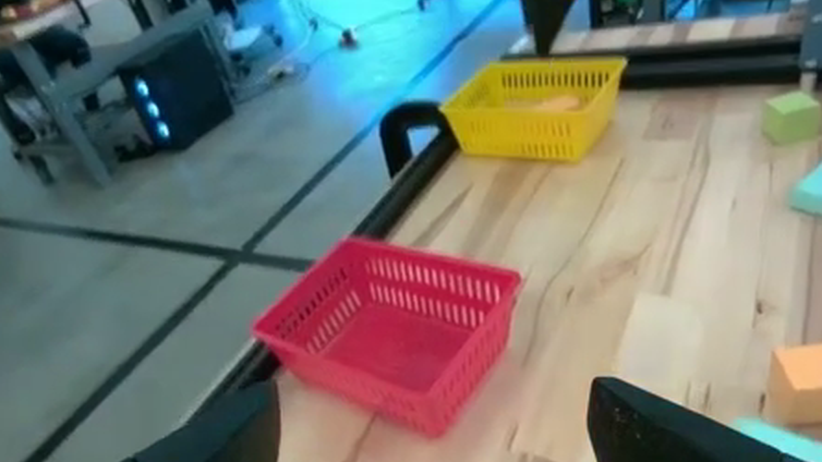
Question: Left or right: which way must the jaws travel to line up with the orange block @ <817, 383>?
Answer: Right, that's it.

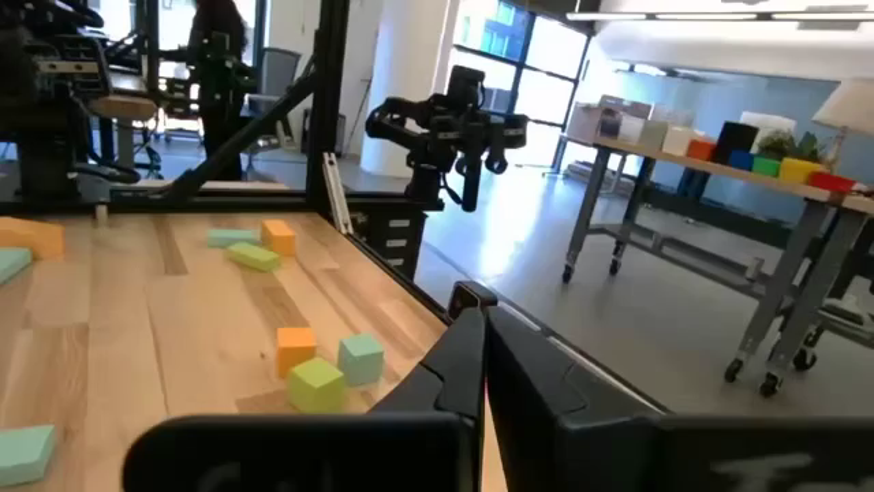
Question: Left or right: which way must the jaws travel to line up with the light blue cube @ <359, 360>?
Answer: Left, that's it.

